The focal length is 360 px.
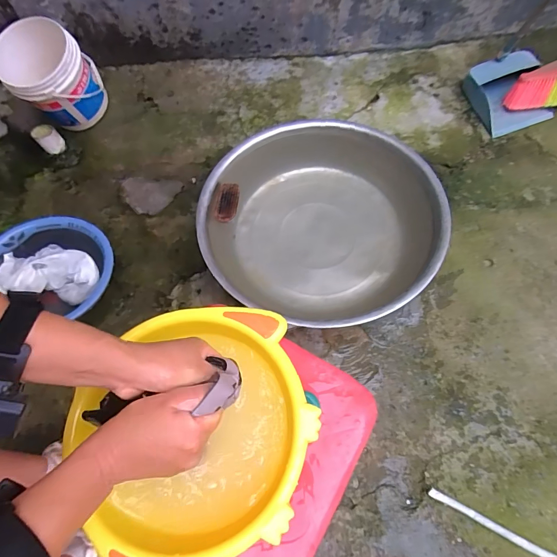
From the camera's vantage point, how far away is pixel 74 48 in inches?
45.08

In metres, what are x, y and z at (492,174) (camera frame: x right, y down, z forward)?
(0.685, -0.333, 1.170)

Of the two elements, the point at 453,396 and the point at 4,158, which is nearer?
the point at 453,396

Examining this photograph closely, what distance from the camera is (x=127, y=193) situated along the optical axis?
1244 millimetres

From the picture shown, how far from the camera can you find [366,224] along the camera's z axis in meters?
1.069

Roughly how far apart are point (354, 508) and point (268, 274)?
1.987ft

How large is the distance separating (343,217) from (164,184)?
629mm

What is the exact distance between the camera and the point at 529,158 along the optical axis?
47.02 inches

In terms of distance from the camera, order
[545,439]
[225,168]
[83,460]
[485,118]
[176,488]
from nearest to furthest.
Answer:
[83,460], [176,488], [545,439], [225,168], [485,118]

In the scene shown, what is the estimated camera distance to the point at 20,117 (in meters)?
1.399

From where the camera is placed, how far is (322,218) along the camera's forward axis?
109.0cm

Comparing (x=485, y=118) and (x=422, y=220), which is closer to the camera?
(x=422, y=220)

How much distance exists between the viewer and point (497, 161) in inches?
46.80

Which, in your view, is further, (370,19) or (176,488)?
(370,19)

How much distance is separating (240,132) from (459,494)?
125.5cm

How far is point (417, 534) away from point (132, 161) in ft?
4.561

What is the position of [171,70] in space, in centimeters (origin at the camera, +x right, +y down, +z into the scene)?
(-40.3, -78.1, 137.3)

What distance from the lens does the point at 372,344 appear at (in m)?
0.982

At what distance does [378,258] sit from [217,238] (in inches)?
17.84

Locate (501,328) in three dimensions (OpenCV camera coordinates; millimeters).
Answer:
(598, 134, 980)

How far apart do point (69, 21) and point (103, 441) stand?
146.9cm

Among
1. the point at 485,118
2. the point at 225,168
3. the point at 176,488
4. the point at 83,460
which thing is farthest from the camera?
the point at 485,118

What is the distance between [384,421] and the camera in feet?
2.984
